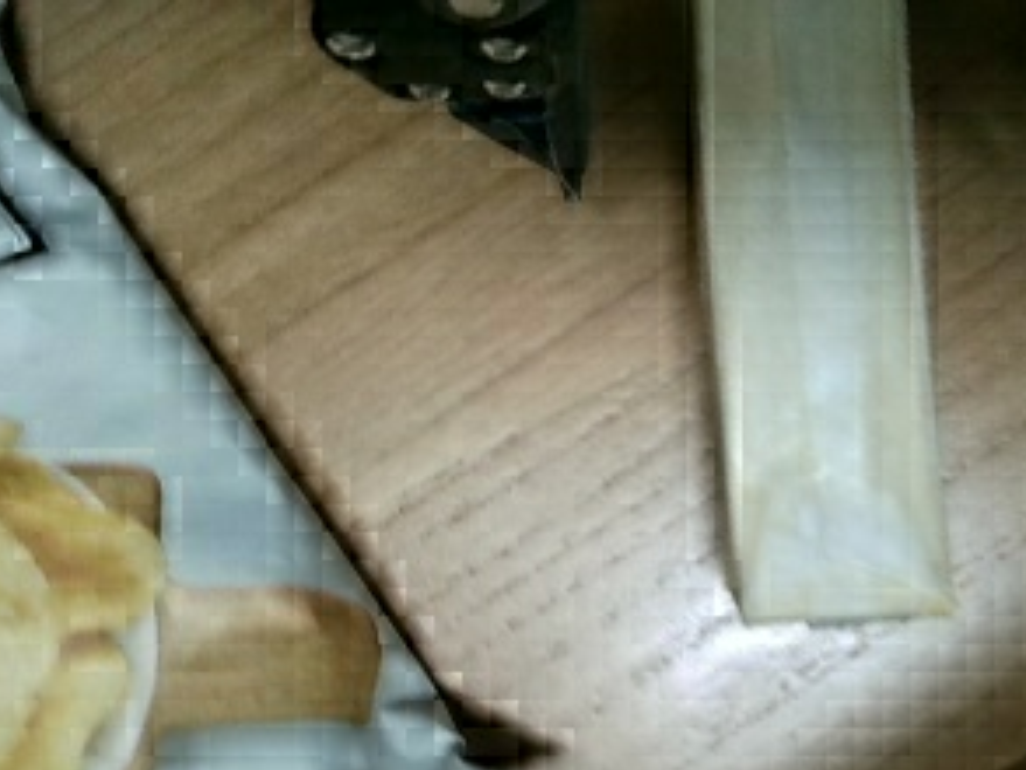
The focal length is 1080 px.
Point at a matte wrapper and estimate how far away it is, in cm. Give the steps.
Location: (821, 316)
Opposite edges: (708, 316), (925, 299)
Size in the image = √((925 − 708)² + (316 − 299)²) = 218 px
Real size ≈ 3.1 cm
Distance from the camera = focal length × real size ÷ size in the image = 1080 × 3.1 ÷ 218 = 15.4 cm
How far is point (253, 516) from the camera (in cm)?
17.0
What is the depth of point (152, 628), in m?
0.157
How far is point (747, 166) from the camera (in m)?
0.154
